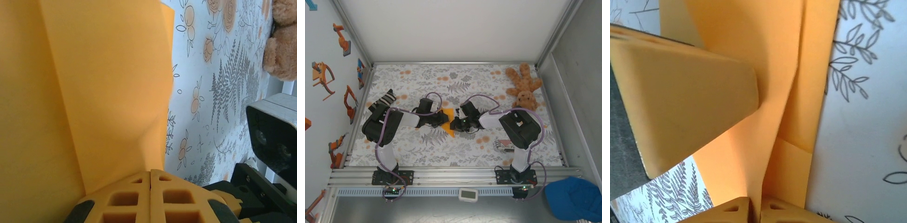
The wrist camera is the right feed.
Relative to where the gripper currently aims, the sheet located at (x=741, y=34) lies 0 centimetres left and 7 centimetres up.
